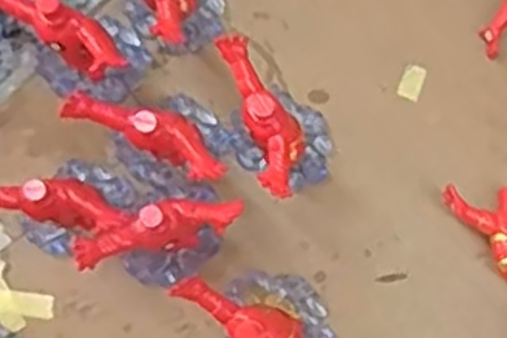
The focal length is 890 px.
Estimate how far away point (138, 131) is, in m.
0.270
